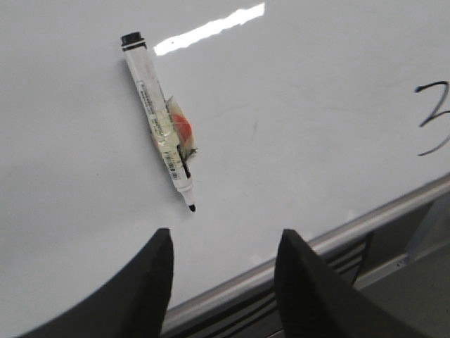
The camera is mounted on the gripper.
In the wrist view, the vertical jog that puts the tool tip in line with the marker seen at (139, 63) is 48 mm up.
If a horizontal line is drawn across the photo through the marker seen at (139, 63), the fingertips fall below it.
